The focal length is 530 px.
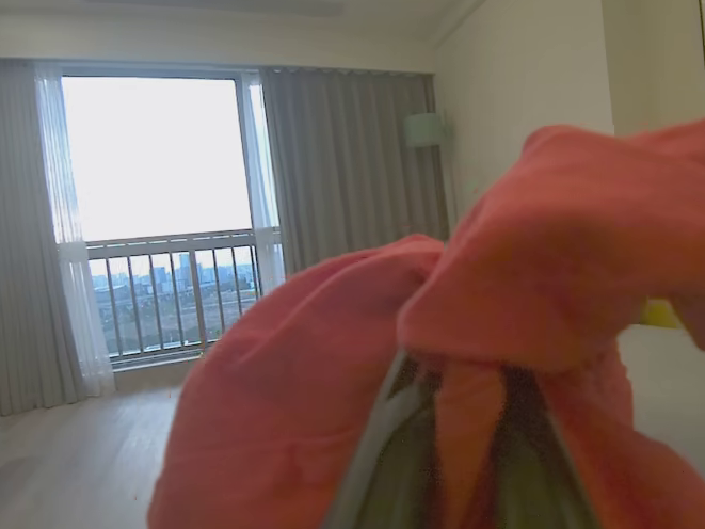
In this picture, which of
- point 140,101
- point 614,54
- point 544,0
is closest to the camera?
point 614,54

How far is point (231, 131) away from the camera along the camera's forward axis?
373.2 cm

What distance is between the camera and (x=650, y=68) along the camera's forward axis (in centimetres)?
224.1

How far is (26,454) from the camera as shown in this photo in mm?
2498

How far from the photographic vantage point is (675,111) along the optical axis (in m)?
2.12

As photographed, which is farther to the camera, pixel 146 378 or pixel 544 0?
pixel 146 378

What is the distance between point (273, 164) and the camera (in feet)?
11.92

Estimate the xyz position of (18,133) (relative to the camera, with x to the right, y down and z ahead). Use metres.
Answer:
(-1.781, -0.714, 3.239)

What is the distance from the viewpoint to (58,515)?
1.79m

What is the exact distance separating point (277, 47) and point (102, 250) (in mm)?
1683

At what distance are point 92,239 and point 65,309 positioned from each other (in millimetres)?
442

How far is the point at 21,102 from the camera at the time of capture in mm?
3252

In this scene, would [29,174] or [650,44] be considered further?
[29,174]

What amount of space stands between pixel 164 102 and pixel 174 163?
39.2 cm

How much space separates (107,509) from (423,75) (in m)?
3.31

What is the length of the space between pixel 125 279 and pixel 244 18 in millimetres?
1829

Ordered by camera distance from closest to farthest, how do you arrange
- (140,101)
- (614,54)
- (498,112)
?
(614,54), (498,112), (140,101)

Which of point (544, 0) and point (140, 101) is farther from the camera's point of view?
point (140, 101)

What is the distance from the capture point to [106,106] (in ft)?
11.60

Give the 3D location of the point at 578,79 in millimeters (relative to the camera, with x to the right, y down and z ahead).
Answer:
(1091, -916, 2389)

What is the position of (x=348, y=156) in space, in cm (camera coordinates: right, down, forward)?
(-2.6, -75.9, 375.7)

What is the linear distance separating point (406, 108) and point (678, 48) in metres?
2.08

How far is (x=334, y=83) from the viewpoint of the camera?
3.76 m
